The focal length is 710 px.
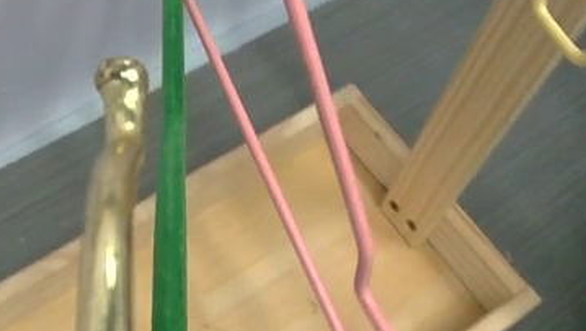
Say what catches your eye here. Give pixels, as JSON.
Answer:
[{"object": "green hanger", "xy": [168, 142]}, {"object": "brass-coloured hook", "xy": [105, 271]}, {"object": "pink hanger", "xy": [332, 127]}]

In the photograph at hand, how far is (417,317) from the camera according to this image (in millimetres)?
595

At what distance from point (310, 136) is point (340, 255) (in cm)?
10.7

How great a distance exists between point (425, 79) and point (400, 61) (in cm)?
3.0

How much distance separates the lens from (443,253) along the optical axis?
2.011ft

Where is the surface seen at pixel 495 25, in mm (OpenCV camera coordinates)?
(113, -79, 438)

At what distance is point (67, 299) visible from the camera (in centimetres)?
54.2

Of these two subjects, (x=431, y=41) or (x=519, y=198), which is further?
(x=431, y=41)

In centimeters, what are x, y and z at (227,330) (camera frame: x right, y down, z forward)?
(-5.3, 13.3, 55.8)

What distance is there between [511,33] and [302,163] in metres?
0.25

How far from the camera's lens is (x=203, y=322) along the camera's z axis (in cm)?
55.7

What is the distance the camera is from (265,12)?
2.388 feet

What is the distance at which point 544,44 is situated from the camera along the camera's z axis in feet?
1.36

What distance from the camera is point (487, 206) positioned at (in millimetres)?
665

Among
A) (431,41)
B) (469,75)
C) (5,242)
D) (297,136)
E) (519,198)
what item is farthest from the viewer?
(431,41)

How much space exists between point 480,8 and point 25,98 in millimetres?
469

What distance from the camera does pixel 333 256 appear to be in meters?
0.61

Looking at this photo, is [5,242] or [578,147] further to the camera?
[578,147]
